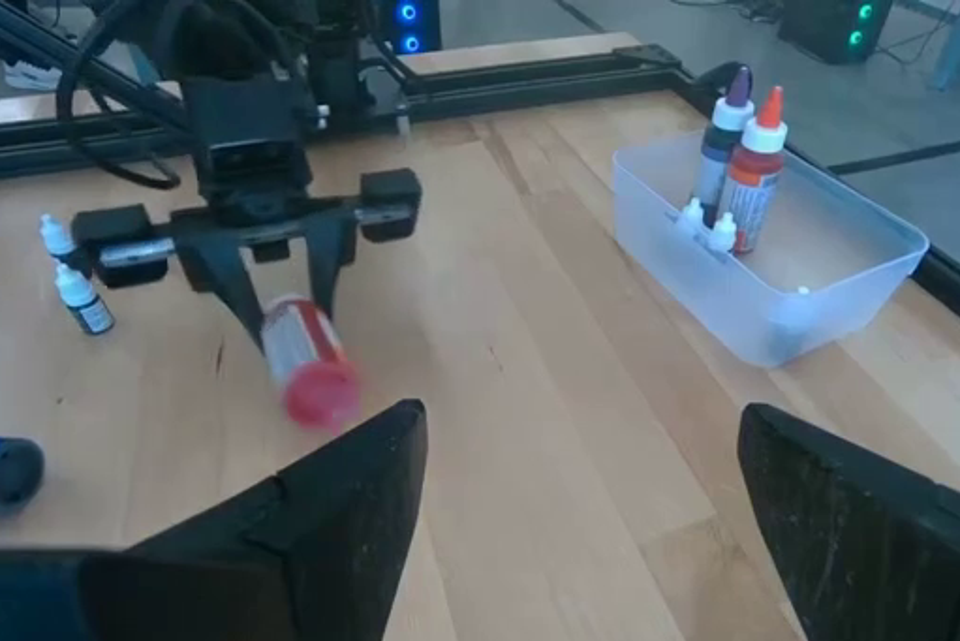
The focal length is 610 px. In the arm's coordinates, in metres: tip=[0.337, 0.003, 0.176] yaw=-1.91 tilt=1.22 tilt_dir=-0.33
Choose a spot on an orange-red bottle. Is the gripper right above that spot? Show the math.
Orange-red bottle: pixel (756, 166)
Where the gripper would land: below the picture
Gap right in the picture ≈ 0.148 m
Gap up in the picture ≈ 0.330 m
Picture right, in the arm's axes = (cos(yaw), sin(yaw)) = (cos(-1.91), sin(-1.91)) = (-0.333, -0.943)
Picture up, in the arm's axes = (-sin(yaw), cos(yaw)) = (0.943, -0.333)
Move = gap right × picture right + gap up × picture up = 0.148 × (-0.333, -0.943) + 0.330 × (0.943, -0.333) = (0.262, -0.249) m
Goal = tip + move = (0.337, 0.003) + (0.262, -0.249) = (0.599, -0.246) m
Length of the move = √(0.262² + (-0.249)²) = 0.361 m
Lined up (within 0.02 m)? 0.361 ≥ 0.02, so no
